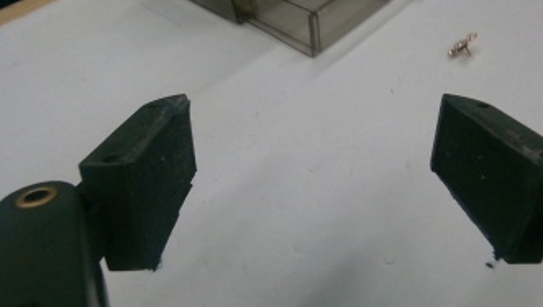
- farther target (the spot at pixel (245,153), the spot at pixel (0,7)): the spot at pixel (0,7)
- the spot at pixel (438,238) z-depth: 5.6 inches
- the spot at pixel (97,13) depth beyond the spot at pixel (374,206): 6.3 inches
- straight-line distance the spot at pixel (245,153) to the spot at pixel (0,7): 62.8 inches
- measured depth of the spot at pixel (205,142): 7.8 inches
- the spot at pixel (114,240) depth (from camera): 3.2 inches
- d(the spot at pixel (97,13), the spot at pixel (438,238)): 12.6 inches
